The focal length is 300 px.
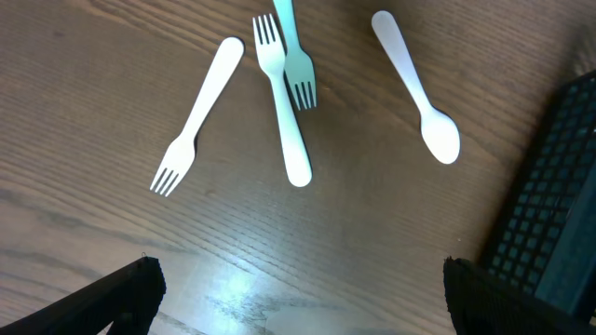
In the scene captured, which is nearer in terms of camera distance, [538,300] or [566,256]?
[538,300]

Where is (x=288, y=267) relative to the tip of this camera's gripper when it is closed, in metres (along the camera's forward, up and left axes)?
(0.192, -0.061, 0.011)

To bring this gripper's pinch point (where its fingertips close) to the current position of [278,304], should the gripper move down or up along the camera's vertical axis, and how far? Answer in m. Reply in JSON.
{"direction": "down", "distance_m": 0.096}

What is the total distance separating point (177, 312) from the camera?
0.934 feet

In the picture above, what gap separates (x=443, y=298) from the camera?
0.290 meters

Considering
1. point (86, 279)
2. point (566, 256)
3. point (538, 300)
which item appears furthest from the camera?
point (86, 279)

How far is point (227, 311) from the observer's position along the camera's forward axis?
286 millimetres

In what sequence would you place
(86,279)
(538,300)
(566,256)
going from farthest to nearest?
1. (86,279)
2. (566,256)
3. (538,300)

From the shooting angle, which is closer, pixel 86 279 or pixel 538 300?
pixel 538 300

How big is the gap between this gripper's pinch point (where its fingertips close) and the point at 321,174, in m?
0.196

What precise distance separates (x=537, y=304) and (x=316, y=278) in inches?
9.41

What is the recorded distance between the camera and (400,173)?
29.0 cm

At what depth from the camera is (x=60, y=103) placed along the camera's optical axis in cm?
28.5

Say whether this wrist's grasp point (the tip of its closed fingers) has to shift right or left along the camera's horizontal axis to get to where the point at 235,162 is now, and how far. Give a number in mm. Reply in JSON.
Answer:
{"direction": "left", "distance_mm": 61}

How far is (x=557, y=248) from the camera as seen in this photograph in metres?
0.211

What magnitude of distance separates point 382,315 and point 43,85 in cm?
39.1

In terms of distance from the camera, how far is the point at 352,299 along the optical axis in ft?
0.944

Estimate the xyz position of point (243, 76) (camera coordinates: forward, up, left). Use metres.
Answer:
(0.288, 0.087, 0.054)

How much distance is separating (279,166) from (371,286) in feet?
0.473

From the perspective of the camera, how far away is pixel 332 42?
290 millimetres

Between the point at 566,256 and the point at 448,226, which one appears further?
the point at 448,226

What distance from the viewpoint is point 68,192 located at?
28.4 centimetres

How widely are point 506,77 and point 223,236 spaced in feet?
1.029

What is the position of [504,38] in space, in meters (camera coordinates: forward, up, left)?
(0.293, 0.127, -0.199)

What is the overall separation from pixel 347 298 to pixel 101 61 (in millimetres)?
326

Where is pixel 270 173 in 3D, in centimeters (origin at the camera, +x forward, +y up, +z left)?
(28.8, -0.5, 2.8)

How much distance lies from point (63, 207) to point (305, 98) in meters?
0.252
